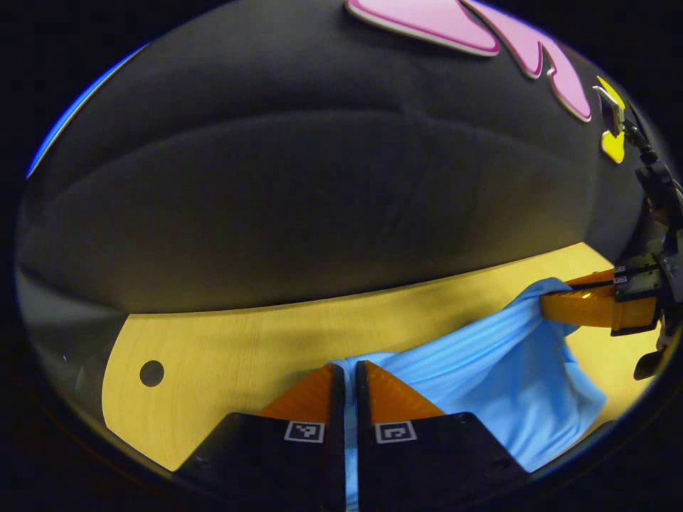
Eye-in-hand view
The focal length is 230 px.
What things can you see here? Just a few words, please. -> Blue cloth, two robot grippers, wooden tabletop, black backdrop, pink and yellow shapes
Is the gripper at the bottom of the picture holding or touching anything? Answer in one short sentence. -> Yes, it has light blue fabric between its orange-tipped fingers.
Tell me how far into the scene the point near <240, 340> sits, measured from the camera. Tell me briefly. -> Approximately 9.3 inches.
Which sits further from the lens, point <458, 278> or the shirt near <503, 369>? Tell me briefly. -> Point <458, 278> is deeper.
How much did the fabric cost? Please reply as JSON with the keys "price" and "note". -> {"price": null, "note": "The price can't be told from the photo."}
